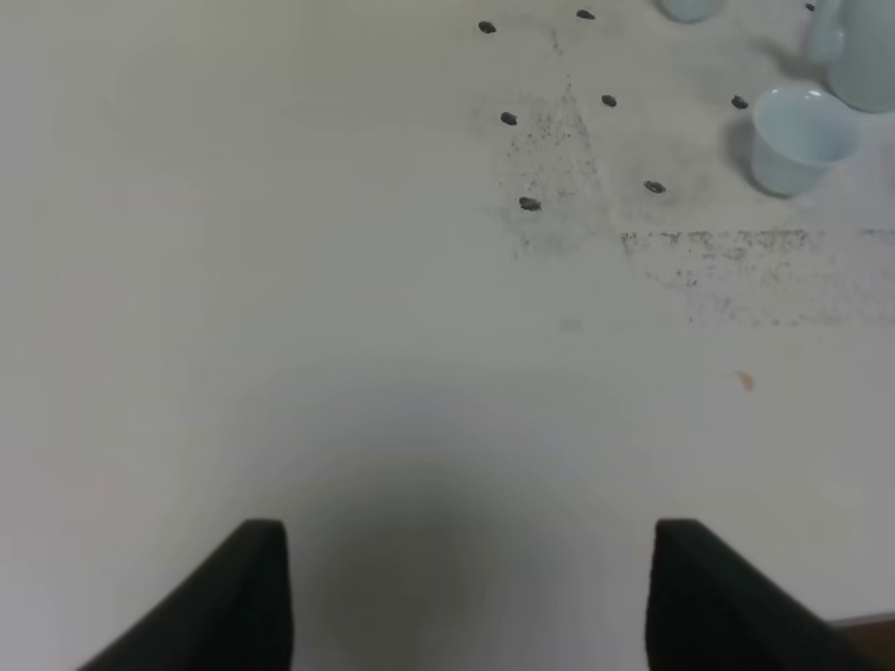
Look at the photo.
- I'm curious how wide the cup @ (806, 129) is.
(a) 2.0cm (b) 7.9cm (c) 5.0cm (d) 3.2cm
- (c)
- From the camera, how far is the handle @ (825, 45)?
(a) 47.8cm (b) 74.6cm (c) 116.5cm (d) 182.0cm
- (a)
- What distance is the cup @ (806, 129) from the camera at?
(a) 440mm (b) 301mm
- (a)
